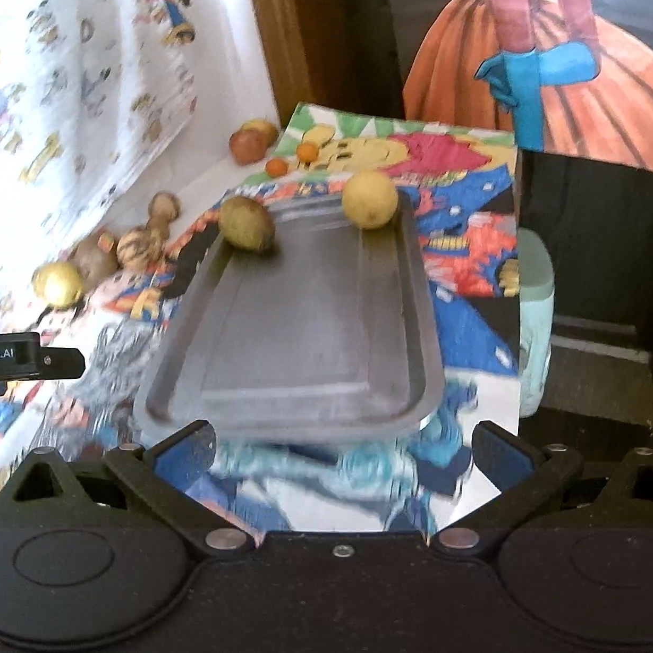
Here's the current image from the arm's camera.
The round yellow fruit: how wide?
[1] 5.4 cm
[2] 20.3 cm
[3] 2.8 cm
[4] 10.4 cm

[1] 5.4 cm

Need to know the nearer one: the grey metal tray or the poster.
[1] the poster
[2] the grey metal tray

[2] the grey metal tray

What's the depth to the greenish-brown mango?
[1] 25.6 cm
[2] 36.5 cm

[2] 36.5 cm

